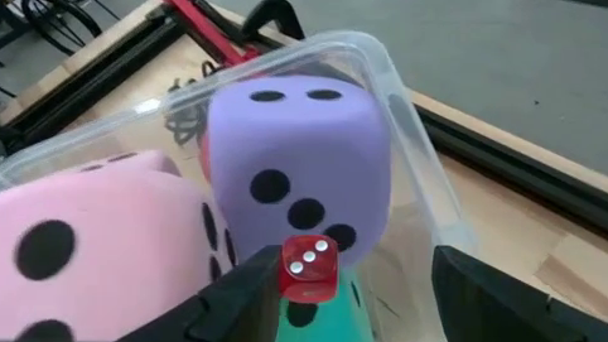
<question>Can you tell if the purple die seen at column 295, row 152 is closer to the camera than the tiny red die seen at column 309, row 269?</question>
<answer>No.</answer>
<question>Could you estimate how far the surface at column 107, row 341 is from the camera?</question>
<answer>About 0.101 m.</answer>
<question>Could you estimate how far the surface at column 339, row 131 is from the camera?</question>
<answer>About 0.169 m.</answer>
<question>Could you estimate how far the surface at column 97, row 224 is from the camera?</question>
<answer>About 0.115 m.</answer>
